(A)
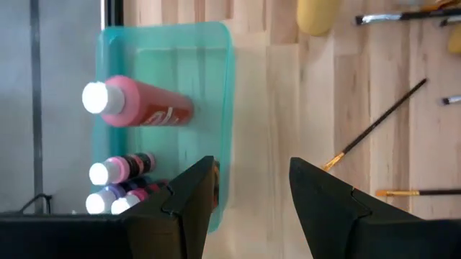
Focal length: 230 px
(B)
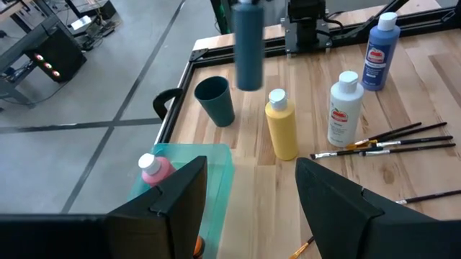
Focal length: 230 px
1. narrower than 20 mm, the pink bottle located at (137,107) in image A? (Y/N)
N
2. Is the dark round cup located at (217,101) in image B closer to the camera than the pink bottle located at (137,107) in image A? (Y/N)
N
